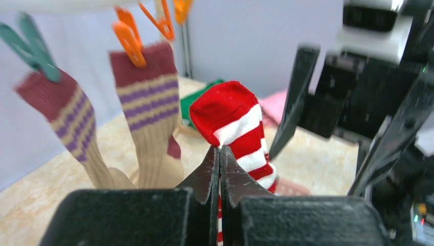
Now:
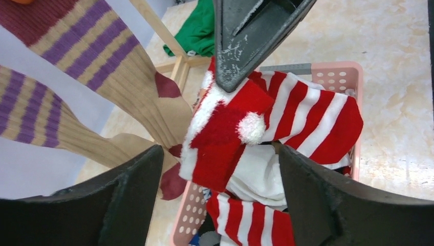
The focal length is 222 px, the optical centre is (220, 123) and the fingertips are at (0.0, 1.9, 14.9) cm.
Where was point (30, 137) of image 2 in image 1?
[74, 146]
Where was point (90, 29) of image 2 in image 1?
[157, 93]
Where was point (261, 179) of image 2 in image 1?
out of view
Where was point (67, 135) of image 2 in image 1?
[90, 154]
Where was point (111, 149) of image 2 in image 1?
[109, 180]
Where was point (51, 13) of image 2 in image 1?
[145, 76]
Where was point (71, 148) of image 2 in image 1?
[89, 168]
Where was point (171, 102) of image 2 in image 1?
[172, 162]
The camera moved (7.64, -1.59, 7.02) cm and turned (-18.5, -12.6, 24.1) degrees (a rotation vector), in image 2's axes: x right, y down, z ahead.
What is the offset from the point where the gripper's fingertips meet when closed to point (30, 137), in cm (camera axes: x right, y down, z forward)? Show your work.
Match in image 1: (74, 146)
Lens distortion: small
With the camera's turn undone = (74, 146) rotated by (18.5, 12.6, -24.1) degrees = (142, 119)
Disparity in x = 142 − 30 = 112 px
Pixels from centre = 142 − 220 = -78 px
Depth = (focal length × move right − pixels from centre × move ahead) ÷ disparity = (222 × 7.64 − (-78) × 7.02) ÷ 112 = (1696.08 − (-547.56)) ÷ 112 = 2243.64 ÷ 112 = 20.0 cm
Right of the camera ≈ -17.3 cm
Down from the camera ≈ 1.3 cm
From the fingertips = (right, down, depth) − fingertips = (-17.3, 1.3, 20.0) − (0.0, 1.9, 14.9) = (-17.3, -0.6, 5.1) cm
Between the fingers? no
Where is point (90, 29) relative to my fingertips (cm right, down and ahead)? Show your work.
Match in image 1: (157, 93)
Lens distortion: small
With the camera's turn undone = (157, 93) rotated by (18.5, 12.6, -24.1) degrees = (181, 40)
Disparity in x = 181 − 90 = 91 px
Pixels from centre = 181 − 220 = -39 px
Depth = (focal length × move right − pixels from centre × move ahead) ÷ disparity = (222 × 7.64 − (-39) × 7.02) ÷ 91 = (1696.08 − (-273.78)) ÷ 91 = 1969.86 ÷ 91 = 21.6 cm
Right of the camera ≈ -12.9 cm
Down from the camera ≈ -9.2 cm
From the fingertips = (right, down, depth) − fingertips = (-12.9, -9.2, 21.6) − (0.0, 1.9, 14.9) = (-12.9, -11.1, 6.7) cm
Between the fingers? no
